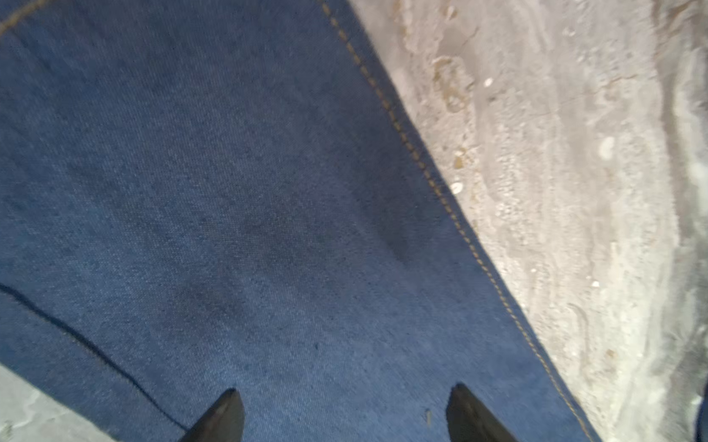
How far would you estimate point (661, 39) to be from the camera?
148mm

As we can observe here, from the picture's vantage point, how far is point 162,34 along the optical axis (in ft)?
0.313

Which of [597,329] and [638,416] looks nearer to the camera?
[597,329]

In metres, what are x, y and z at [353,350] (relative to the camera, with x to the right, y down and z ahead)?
(-0.001, 0.058, 0.132)

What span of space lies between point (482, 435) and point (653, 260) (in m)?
0.183

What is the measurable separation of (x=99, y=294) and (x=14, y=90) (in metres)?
0.066

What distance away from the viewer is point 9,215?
0.299ft

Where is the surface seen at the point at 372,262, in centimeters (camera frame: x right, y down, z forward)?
(0.8, 1.8, 12.8)

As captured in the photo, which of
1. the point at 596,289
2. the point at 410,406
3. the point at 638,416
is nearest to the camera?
the point at 410,406

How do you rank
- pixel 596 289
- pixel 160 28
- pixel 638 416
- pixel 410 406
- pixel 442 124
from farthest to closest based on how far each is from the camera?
pixel 638 416 > pixel 596 289 > pixel 410 406 > pixel 442 124 > pixel 160 28

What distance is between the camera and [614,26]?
0.460 ft

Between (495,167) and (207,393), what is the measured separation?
0.161 m

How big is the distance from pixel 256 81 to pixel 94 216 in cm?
7.3

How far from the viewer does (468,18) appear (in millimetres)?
122

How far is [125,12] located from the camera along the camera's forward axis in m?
0.092

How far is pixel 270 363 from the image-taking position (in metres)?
0.123

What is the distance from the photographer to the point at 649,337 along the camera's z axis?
187mm

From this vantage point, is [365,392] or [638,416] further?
[638,416]

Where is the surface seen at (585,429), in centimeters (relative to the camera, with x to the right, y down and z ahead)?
(15.4, 13.0, 18.7)

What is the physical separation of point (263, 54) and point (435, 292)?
11.9 cm

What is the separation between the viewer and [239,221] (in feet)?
0.363

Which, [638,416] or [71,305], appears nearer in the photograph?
[71,305]

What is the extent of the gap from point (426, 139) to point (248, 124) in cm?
7.2
